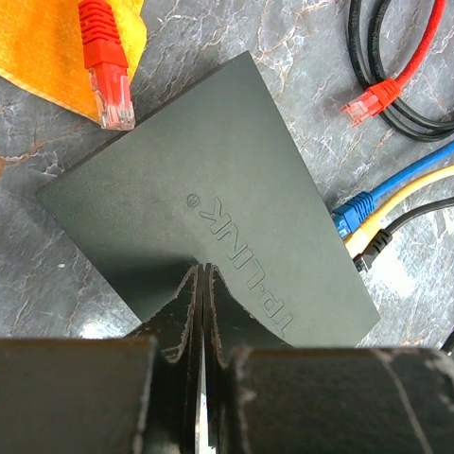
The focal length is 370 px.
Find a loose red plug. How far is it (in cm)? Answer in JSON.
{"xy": [107, 80], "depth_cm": 12.5}
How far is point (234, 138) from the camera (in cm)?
15.1
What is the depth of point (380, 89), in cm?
19.3
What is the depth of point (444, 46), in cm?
23.1
